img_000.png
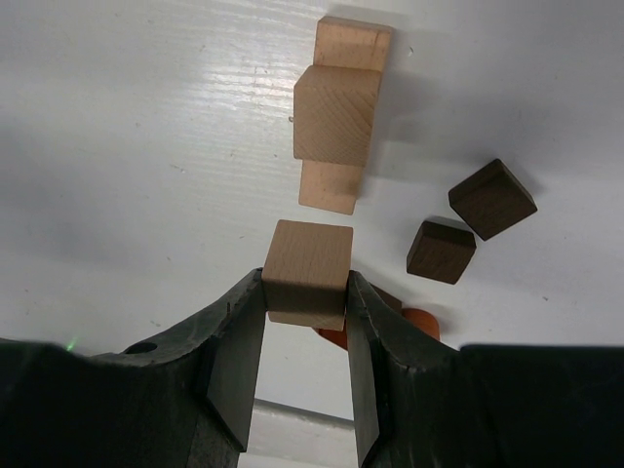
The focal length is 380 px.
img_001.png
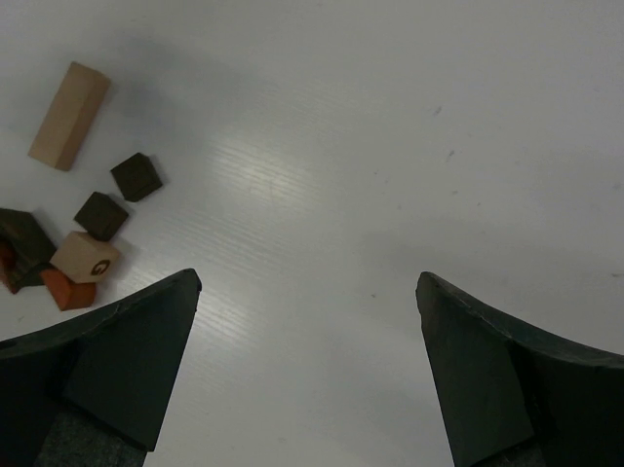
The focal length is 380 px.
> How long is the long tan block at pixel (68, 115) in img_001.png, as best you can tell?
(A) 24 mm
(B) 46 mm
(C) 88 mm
(C) 88 mm
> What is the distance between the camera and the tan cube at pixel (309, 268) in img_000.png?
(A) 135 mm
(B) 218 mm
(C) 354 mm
(A) 135 mm
